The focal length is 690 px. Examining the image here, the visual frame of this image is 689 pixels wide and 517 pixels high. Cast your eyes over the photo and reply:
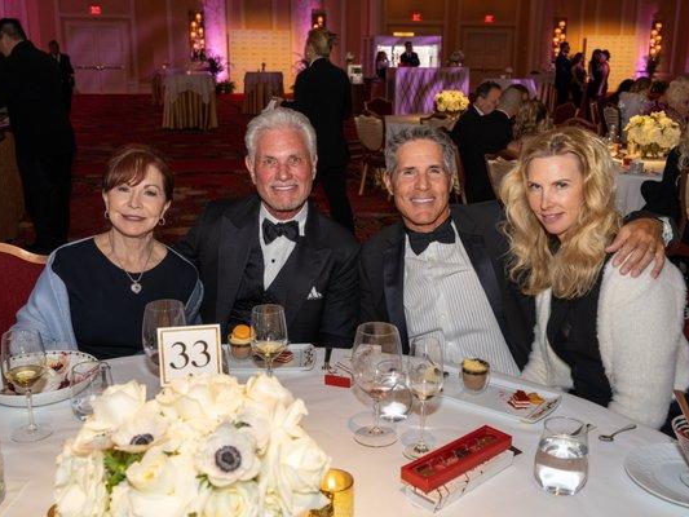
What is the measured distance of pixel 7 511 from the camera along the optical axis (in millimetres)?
1282

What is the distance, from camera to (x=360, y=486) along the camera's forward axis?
1366mm

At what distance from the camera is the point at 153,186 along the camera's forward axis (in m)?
2.40

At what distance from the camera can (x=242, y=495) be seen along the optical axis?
881mm

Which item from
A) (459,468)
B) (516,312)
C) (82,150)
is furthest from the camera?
(82,150)

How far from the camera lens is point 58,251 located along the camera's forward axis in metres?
2.35

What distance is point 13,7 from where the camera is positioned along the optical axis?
19.5 metres

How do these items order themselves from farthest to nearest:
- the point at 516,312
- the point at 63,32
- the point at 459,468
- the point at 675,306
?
the point at 63,32
the point at 516,312
the point at 675,306
the point at 459,468

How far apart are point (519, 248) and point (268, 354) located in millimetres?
969

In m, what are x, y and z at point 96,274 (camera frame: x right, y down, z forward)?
(-0.84, 0.05, 2.36)

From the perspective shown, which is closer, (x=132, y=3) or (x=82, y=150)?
(x=82, y=150)

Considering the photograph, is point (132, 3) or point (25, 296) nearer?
point (25, 296)

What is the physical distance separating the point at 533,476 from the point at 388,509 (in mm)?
318

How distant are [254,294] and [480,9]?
67.5ft

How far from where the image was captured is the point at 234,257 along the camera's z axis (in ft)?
8.56

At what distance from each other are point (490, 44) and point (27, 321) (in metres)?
21.0

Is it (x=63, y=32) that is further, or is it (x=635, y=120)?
(x=63, y=32)

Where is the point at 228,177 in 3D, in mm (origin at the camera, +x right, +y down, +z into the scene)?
(-1489, -1034, 8884)

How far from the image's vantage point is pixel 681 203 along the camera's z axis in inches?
176

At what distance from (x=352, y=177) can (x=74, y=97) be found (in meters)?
13.7

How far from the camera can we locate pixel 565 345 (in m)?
2.08

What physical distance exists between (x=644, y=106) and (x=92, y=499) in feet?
26.4

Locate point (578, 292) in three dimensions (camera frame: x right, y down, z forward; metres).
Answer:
(0.69, 0.10, 2.02)
